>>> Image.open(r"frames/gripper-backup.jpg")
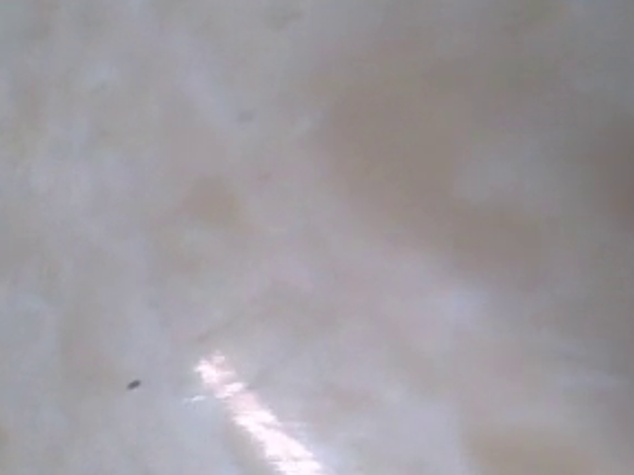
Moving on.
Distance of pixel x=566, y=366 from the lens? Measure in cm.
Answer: 17.3
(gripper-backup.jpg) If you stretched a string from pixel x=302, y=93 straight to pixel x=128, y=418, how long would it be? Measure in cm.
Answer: 9.1
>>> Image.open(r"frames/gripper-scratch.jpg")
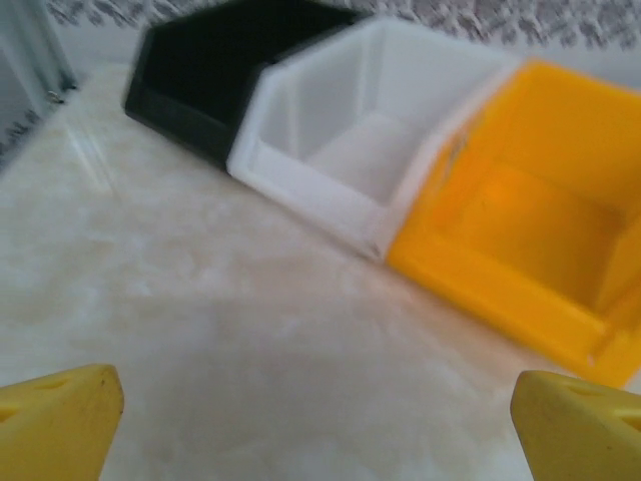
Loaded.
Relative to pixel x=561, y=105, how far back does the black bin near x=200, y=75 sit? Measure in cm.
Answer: 6.6
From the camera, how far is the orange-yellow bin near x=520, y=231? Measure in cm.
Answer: 27.0
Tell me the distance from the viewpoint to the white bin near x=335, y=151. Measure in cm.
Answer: 32.9
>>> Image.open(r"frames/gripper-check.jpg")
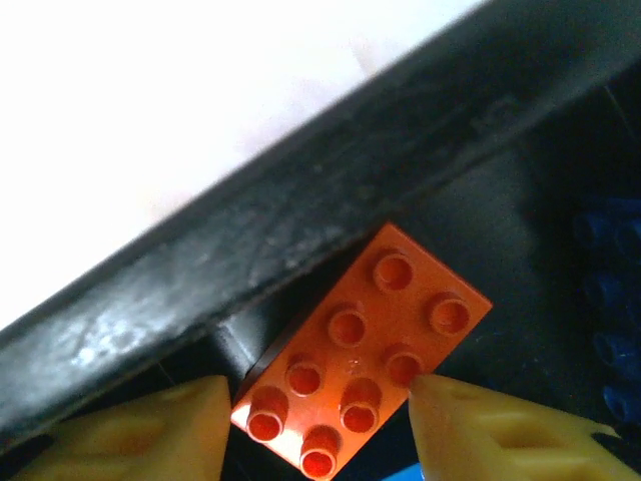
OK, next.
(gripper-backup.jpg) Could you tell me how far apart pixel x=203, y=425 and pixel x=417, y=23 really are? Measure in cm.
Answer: 10.6
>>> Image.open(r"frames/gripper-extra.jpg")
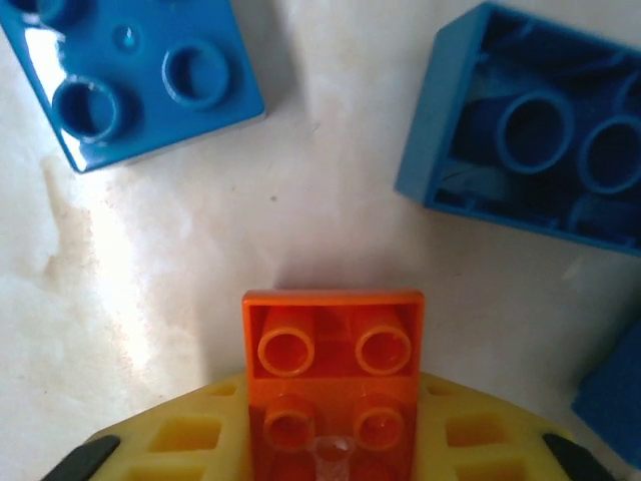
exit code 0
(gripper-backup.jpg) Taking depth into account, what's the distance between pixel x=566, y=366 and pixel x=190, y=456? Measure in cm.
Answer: 9.3
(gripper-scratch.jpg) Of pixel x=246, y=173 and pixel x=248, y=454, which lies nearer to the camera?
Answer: pixel x=248, y=454
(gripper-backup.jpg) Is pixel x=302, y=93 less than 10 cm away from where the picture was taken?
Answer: No
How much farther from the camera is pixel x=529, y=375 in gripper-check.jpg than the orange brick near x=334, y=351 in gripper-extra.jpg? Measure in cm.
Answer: 4.7
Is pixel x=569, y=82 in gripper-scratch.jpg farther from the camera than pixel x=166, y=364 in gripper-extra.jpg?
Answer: Yes
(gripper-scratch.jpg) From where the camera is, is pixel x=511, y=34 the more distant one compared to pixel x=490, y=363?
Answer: Yes
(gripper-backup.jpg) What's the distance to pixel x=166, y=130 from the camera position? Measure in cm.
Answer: 21.8
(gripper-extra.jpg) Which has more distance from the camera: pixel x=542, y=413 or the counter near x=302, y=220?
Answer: pixel x=542, y=413
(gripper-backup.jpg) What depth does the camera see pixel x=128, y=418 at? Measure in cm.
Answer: 21.7
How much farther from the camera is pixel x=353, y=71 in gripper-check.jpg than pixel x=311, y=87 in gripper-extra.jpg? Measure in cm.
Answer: 2.3
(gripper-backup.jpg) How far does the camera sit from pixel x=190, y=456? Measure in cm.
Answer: 20.9
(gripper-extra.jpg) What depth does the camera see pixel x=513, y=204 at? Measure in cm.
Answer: 8.9
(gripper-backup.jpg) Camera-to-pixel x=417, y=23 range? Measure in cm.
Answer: 19.2
